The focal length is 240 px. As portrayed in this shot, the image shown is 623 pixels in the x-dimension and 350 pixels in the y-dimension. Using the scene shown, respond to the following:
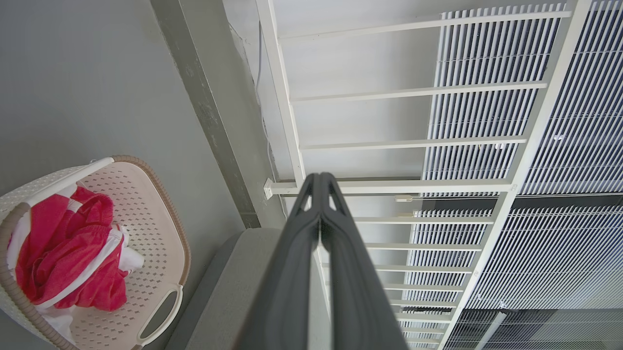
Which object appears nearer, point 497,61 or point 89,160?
point 89,160

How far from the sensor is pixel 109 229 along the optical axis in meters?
0.355

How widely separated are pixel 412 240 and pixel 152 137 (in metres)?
1.175

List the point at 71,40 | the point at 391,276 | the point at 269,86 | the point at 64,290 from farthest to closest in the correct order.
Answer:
the point at 391,276
the point at 269,86
the point at 71,40
the point at 64,290

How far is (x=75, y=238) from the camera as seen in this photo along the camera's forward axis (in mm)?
313

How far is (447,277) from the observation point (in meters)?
1.270

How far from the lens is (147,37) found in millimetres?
550

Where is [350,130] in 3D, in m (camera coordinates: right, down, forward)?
(0.179, -0.165, 1.073)

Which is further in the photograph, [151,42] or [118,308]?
[151,42]

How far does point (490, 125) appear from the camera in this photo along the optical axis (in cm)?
77.5

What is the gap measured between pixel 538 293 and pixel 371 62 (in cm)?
157.3

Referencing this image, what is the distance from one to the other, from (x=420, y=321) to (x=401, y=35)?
1635 mm

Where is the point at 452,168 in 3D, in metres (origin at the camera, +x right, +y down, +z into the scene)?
(0.548, 0.006, 0.910)

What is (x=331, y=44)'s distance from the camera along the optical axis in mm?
884

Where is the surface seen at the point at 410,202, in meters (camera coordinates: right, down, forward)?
(0.463, 0.168, 1.105)

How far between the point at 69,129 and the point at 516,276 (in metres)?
1.836

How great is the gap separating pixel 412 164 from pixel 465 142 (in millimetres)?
296

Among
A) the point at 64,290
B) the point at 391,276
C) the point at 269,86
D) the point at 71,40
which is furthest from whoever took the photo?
the point at 391,276

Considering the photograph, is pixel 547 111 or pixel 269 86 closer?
pixel 547 111

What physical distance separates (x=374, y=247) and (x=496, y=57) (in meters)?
0.926

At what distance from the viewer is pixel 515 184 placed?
854mm

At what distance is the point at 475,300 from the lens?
4.453 ft

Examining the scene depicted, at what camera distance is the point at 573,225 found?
99.4cm
